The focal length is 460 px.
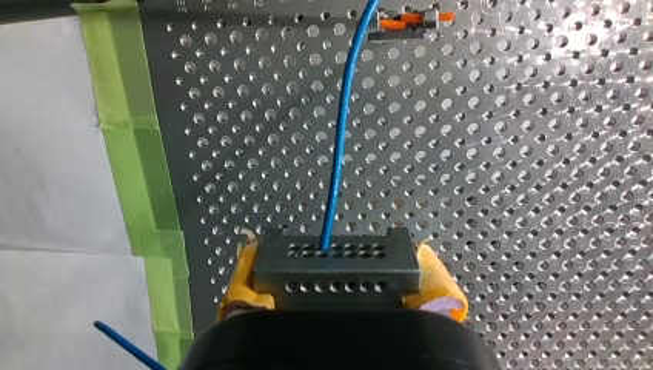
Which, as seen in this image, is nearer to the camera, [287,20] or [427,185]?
[287,20]

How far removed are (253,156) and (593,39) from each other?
27.1 cm

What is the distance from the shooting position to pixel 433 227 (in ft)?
1.291

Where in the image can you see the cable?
[339,139]

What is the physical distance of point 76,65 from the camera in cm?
37.7

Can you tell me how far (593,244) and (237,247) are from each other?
303 mm

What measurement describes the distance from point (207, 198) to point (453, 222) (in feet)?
0.698

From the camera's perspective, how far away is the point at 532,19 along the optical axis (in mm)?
334

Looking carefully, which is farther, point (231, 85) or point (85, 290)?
point (85, 290)

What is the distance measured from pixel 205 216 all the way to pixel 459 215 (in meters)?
0.220

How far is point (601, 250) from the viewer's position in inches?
15.22

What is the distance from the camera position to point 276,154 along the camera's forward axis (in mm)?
386

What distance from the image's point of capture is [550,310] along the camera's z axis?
1.343 ft

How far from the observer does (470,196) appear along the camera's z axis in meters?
0.382

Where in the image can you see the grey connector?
[336, 270]

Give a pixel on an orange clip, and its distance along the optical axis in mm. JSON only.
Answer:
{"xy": [408, 22], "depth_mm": 195}

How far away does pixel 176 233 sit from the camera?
16.50 inches

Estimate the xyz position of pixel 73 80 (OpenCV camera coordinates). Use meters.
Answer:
(-0.209, -0.096, 0.382)

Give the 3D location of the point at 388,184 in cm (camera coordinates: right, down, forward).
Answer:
(5.0, -1.1, 38.5)
